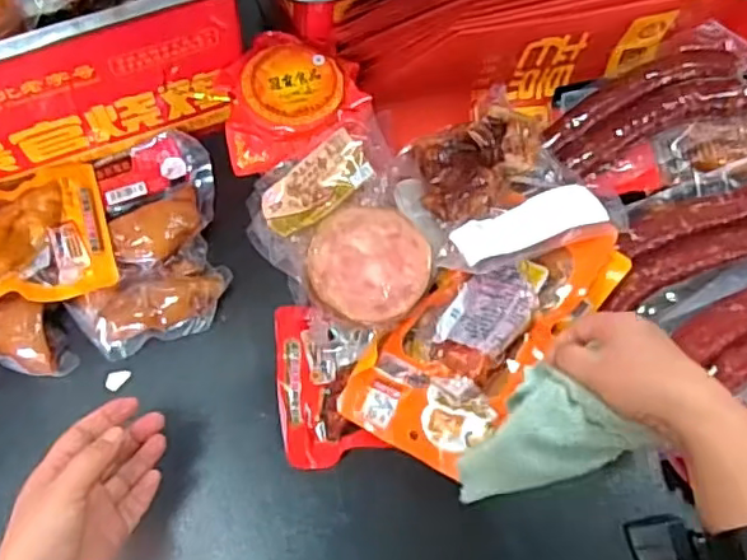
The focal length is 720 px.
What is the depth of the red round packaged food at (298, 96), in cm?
60.1
